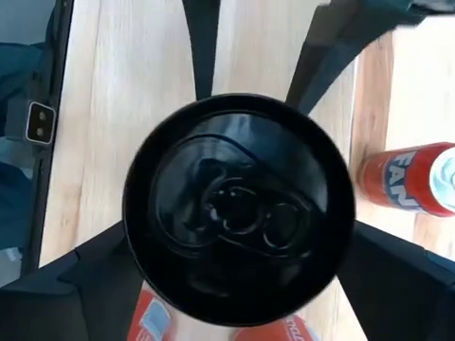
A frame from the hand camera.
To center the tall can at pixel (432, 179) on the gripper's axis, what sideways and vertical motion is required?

right: 166 mm, then down: 38 mm

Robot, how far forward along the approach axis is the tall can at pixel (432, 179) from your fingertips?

approximately 135 mm

